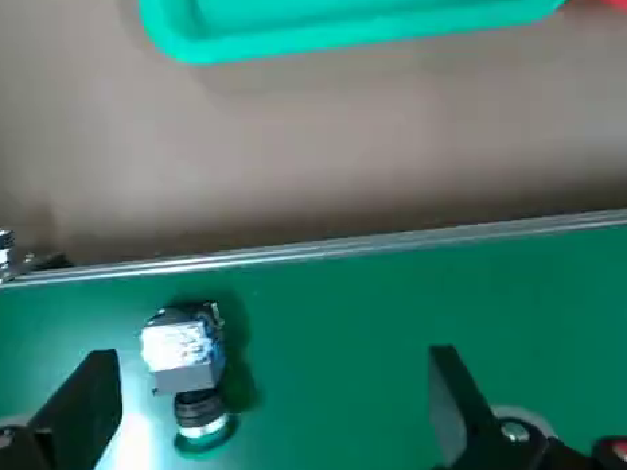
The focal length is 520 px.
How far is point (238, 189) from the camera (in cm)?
35.9
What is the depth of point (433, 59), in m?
0.338
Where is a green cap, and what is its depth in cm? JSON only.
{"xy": [206, 441], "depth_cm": 29.4}
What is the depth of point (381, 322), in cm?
29.2
